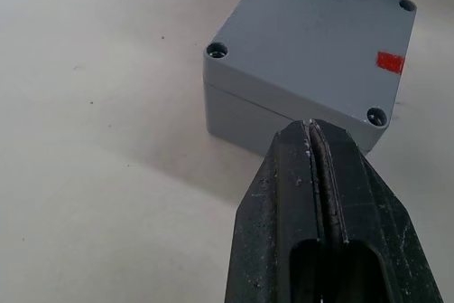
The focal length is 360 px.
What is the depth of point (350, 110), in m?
0.12
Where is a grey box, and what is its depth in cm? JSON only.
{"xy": [312, 45], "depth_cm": 13.9}
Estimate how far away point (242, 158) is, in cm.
17.0
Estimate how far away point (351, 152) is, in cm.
7.5
